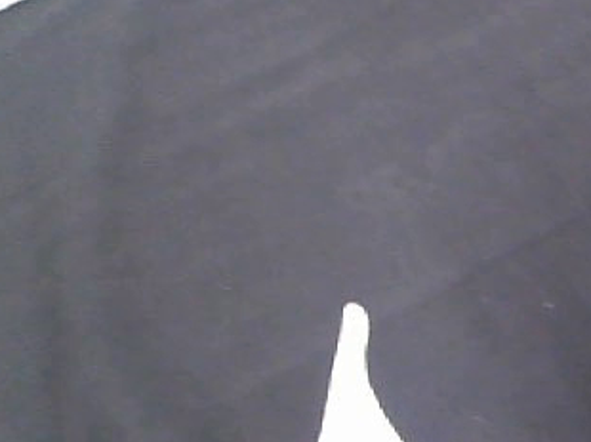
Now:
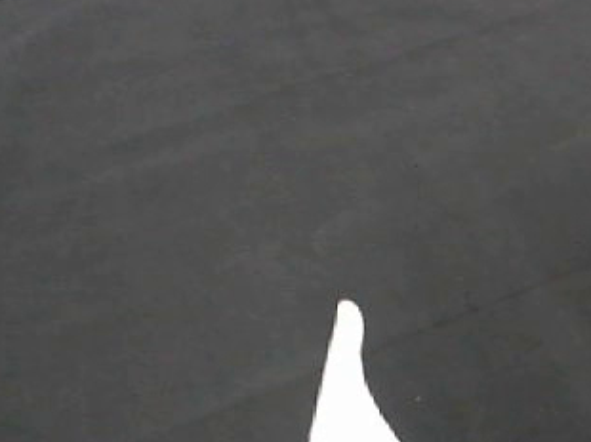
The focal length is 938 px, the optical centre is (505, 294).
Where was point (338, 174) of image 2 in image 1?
[445, 89]
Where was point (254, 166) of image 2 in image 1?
[362, 92]
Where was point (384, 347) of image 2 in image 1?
[510, 255]
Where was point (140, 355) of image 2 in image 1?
[275, 289]
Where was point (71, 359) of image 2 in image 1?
[212, 299]
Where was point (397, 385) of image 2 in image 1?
[525, 293]
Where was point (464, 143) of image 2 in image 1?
[570, 39]
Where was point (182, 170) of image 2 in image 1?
[293, 105]
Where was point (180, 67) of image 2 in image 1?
[280, 4]
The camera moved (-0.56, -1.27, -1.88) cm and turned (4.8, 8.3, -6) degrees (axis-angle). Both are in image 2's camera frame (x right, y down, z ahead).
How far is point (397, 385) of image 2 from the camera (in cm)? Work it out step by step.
In image 1: (525, 293)
Lens distortion: small
Corrected for the turn = (525, 293) rotated by (-4.8, -8.3, 6) degrees = (384, 367)
Disparity in y = 367 − 385 = -18 px
Pixels from centre = 367 − 294 = 73 px
Depth = (focal length × move down − pixels from centre × move ahead) / disparity = (938 × (-1.27) − 73 × (-1.88)) / (-18) = (-1191.26 − (-137.24)) / (-18) = -1054.02 / (-18) = 58.6 cm
